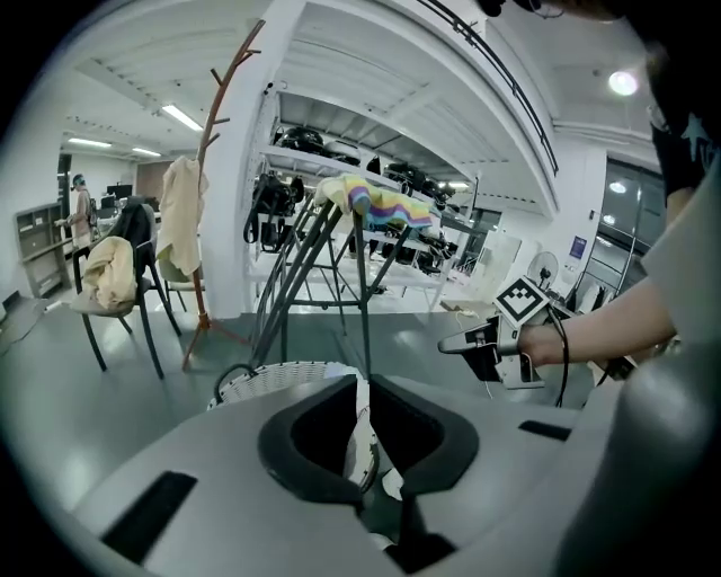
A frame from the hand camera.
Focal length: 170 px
> Pixel <470, 339> — depth (m)?
0.247
> Pixel <365, 133> — depth (m)?
1.187
> Pixel <499, 280> — depth (m)?
3.585
> Pixel <276, 141> — depth (m)?
1.180
